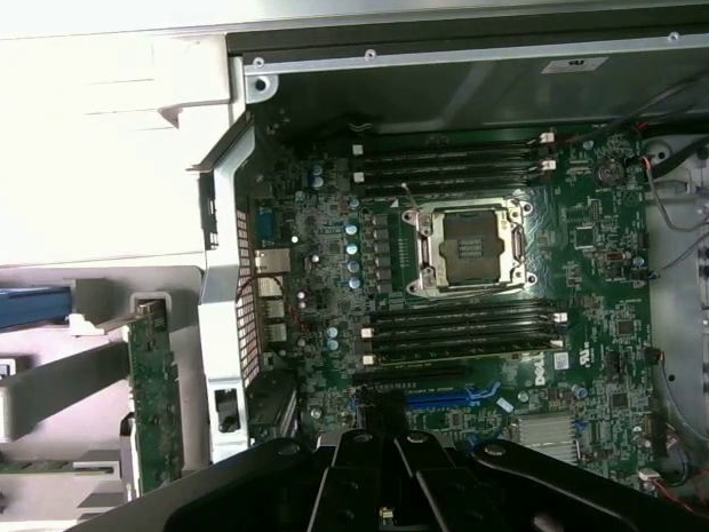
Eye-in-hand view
**How far is point x=663, y=418 from me, looking through this camera? Measure in centimeters.**
Approximately 35.6 cm

**i need the depth for point x=347, y=149
Measure in centimeters.**
Approximately 34.3 cm

**So how far away from us is point x=105, y=259 in this picture? Measure in centimeters.**
Approximately 37.0 cm

**Does point x=340, y=163 fall at a range of less than 80 cm from the camera?**
Yep

**whats closer to the camera point x=145, y=391 or point x=208, y=24**
Point x=145, y=391

**What depth does the camera see point x=82, y=282 at? Measure in centimeters.**
Approximately 33.2 cm

